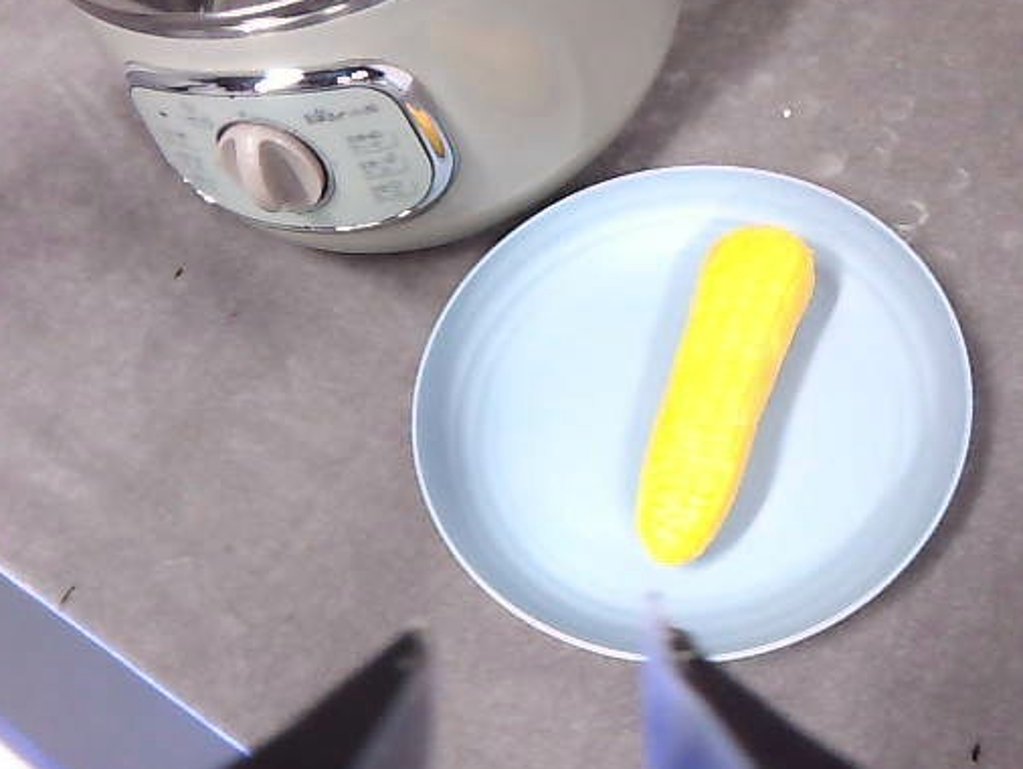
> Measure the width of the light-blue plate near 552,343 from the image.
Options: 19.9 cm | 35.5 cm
19.9 cm
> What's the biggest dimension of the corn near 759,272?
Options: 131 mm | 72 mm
131 mm
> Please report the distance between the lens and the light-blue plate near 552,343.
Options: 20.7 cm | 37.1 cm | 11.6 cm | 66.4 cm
37.1 cm
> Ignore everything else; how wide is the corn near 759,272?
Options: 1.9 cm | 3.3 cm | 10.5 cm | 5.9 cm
3.3 cm
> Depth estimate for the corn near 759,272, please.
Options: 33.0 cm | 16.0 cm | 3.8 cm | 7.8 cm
33.0 cm
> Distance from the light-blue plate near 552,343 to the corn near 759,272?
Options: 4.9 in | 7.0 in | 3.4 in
3.4 in
